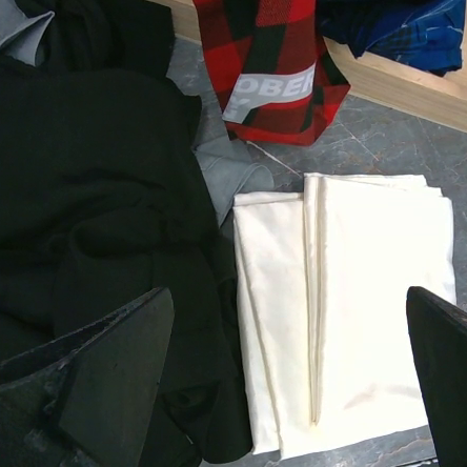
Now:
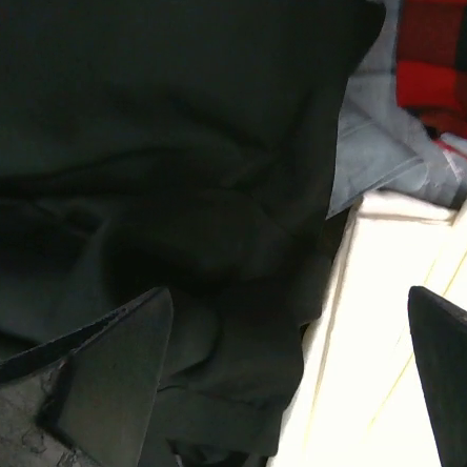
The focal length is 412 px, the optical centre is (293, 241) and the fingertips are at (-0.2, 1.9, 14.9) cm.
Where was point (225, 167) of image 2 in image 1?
[138, 198]
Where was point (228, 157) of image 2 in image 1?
[138, 192]
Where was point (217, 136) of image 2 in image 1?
[128, 183]
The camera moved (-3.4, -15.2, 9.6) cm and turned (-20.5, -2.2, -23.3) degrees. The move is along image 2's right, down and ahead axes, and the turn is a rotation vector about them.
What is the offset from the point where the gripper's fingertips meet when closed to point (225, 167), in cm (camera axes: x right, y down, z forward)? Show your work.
Same point in image 1: (138, 198)
Lens distortion: small
With the camera's turn undone = (138, 198) rotated by (20.5, 2.2, 23.3) degrees = (201, -24)
Disparity in y = -24 - 167 = -191 px
Pixels from centre = -24 - 241 = -265 px
Depth = (focal length × move down - pixels from centre × move ahead) / disparity = (412 × (-15.2) - (-265) × 9.6) / (-191) = (-6262.4 - (-2544)) / (-191) = -3718.4 / (-191) = 19.5 cm
Right of the camera = (x - centre x) × depth / focal length = (225 - 293) × 19.5 / 412 = -3.2 cm
Down from the camera = (y - centre y) × depth / focal length = (167 - 241) × 19.5 / 412 = -3.5 cm
From the fingertips = (right, down, depth) - fingertips = (-3.2, -3.5, 19.5) - (-0.2, 1.9, 14.9) = (-3.0, -5.4, 4.6) cm
Between the fingers? no
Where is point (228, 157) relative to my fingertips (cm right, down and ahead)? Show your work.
Same point in image 1: (138, 192)
Lens distortion: small
With the camera's turn undone = (138, 192) rotated by (20.5, 2.2, 23.3) degrees = (203, -31)
Disparity in y = -31 - 157 = -188 px
Pixels from centre = -31 - 241 = -272 px
Depth = (focal length × move down - pixels from centre × move ahead) / disparity = (412 × (-15.2) - (-272) × 9.6) / (-188) = (-6262.4 - (-2611.2)) / (-188) = -3651.2 / (-188) = 19.4 cm
Right of the camera = (x - centre x) × depth / focal length = (228 - 293) × 19.4 / 412 = -3.1 cm
Down from the camera = (y - centre y) × depth / focal length = (157 - 241) × 19.4 / 412 = -4.0 cm
From the fingertips = (right, down, depth) - fingertips = (-3.1, -4.0, 19.4) - (-0.2, 1.9, 14.9) = (-2.9, -5.9, 4.5) cm
Between the fingers? no
